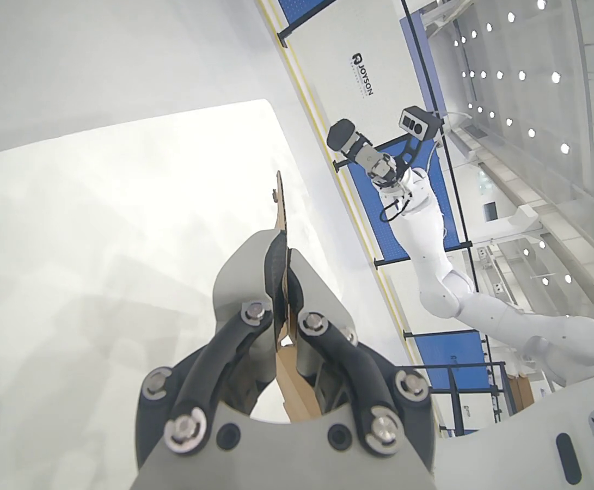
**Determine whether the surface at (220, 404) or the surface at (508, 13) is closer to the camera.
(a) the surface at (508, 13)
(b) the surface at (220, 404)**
b

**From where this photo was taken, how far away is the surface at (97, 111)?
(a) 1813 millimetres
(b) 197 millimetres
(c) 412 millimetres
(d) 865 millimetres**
d

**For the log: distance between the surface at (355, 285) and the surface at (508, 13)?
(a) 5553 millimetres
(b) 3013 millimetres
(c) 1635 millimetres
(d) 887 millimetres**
a

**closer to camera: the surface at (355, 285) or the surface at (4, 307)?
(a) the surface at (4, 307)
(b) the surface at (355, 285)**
a

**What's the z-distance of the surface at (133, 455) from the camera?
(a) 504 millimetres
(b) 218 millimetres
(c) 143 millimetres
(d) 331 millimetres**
b

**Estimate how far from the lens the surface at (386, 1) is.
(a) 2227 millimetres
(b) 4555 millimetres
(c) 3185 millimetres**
a

